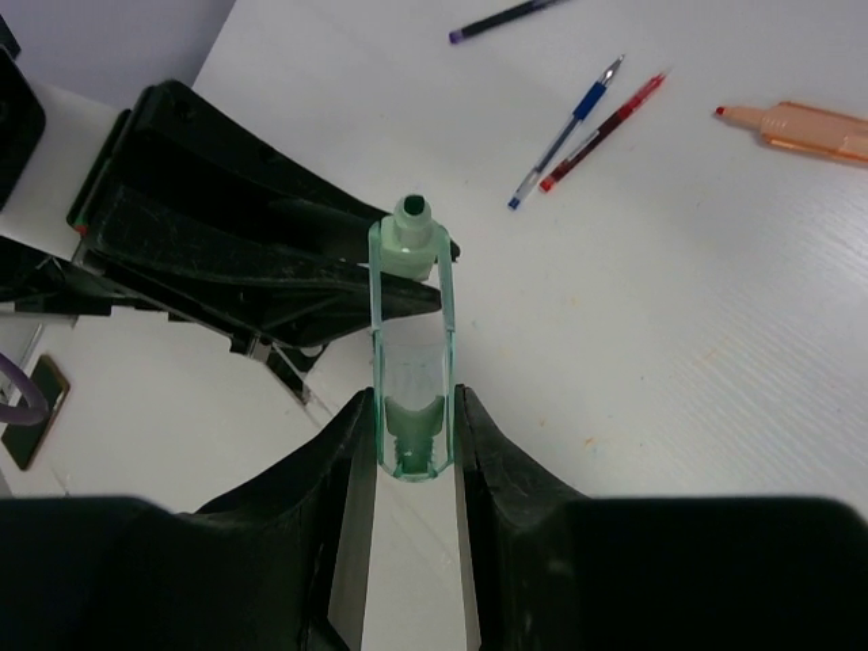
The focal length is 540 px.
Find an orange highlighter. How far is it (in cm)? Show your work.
Pixel: (791, 125)
Edge pixels: (789, 148), (799, 105)
Apparent size = √((799 - 789)² + (148 - 105)²) = 44 px
Physical size ≈ 2.7 cm
Depth = focal length · physical size / apparent size = 540 · 2.7 / 44 = 33.1 cm
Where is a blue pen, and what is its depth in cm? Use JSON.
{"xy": [601, 84], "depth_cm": 40.0}
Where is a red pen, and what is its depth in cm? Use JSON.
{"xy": [655, 82], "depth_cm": 38.4}
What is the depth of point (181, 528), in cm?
4.1
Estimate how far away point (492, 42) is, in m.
0.45
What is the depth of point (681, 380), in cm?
37.8
